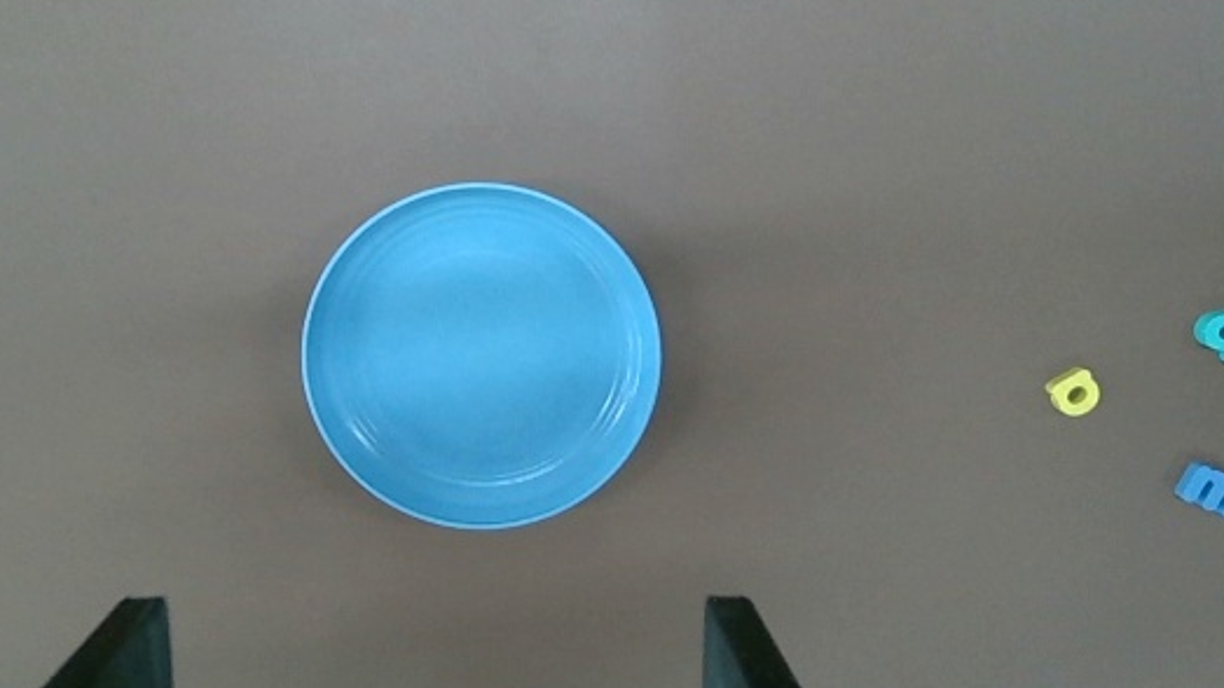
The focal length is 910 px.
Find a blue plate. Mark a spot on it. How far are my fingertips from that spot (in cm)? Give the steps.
Where the fingertips would meet: at (439, 617), depth ≈ 16.4 cm
Blue plate: at (480, 335), depth ≈ 51.4 cm
Ahead = object depth - fingertip depth = 51.4 - 16.4 = 35.0 cm
Right of the fingertips ≈ 0.2 cm
Down from the fingertips ≈ -2.8 cm
Total distance = sqrt(ahead^2 + right^2 + down^2) = sqrt(35.0^2 + 0.2^2 + (-2.8)^2) = 35.1 cm
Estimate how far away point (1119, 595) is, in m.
0.55
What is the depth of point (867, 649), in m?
0.55
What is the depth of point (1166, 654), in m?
0.55
